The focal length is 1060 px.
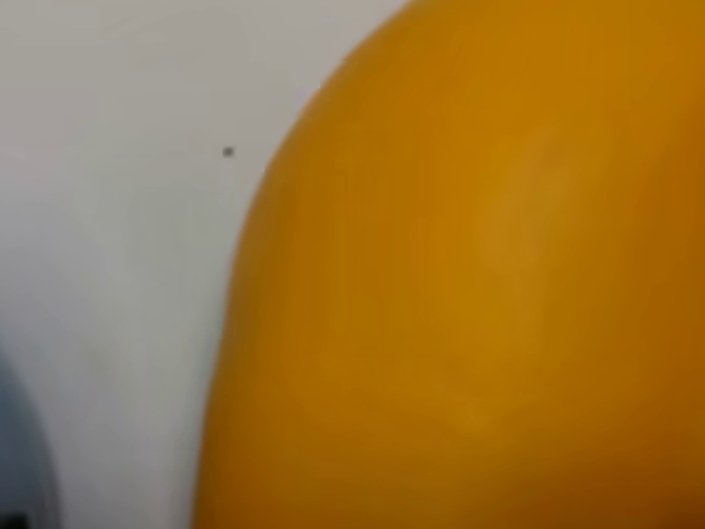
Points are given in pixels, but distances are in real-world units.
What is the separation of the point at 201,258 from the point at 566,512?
0.066 metres

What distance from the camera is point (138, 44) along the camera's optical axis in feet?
0.477

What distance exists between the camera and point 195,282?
14.5 cm

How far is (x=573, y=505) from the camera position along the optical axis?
0.099 metres

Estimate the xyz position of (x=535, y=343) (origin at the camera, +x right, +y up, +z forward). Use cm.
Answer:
(1.7, -0.7, 9.8)

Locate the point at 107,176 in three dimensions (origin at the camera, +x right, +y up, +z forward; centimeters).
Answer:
(-3.4, 1.2, 14.7)

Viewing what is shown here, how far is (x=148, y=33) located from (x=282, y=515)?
73mm

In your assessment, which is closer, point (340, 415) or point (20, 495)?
point (340, 415)

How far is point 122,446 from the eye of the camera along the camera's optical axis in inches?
5.83

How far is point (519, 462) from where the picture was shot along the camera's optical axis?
0.323 ft

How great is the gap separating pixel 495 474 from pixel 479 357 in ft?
0.036

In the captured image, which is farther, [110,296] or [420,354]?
[110,296]

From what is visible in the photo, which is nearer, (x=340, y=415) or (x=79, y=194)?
(x=340, y=415)

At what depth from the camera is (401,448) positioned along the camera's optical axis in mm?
100

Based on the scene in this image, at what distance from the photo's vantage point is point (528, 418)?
9.8cm

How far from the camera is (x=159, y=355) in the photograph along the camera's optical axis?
0.481 feet

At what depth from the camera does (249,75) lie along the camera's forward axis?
14.2 cm

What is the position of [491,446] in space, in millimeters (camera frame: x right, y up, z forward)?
(13, -17, 98)
